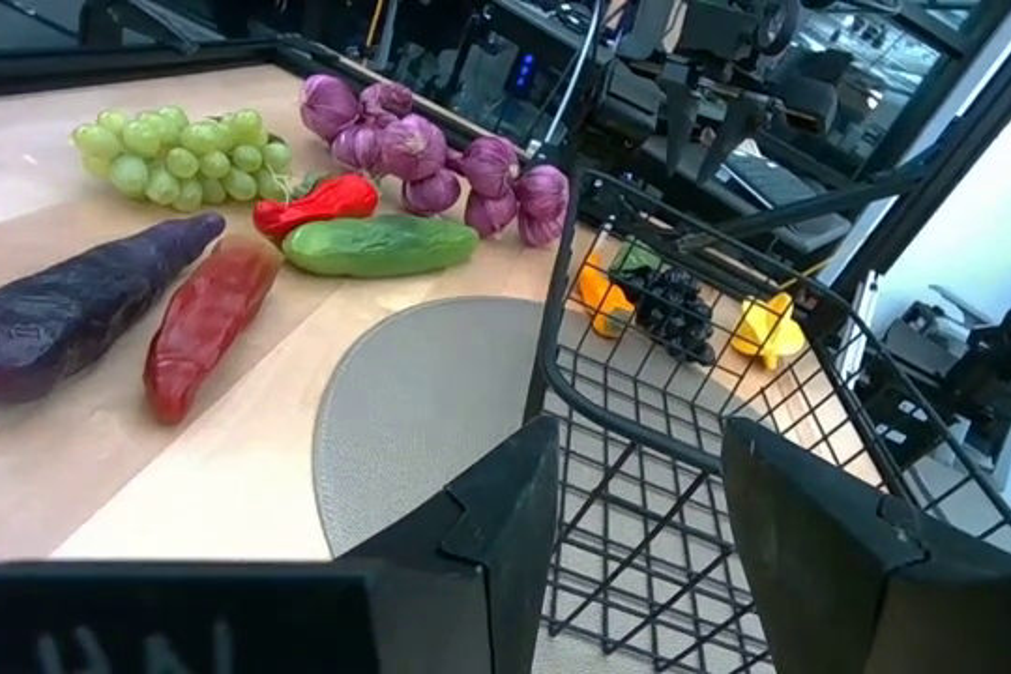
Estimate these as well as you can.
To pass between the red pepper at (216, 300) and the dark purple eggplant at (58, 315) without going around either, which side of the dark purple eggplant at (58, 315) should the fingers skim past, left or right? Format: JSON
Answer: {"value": "right"}
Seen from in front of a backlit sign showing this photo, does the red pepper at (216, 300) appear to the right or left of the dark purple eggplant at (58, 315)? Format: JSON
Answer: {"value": "right"}
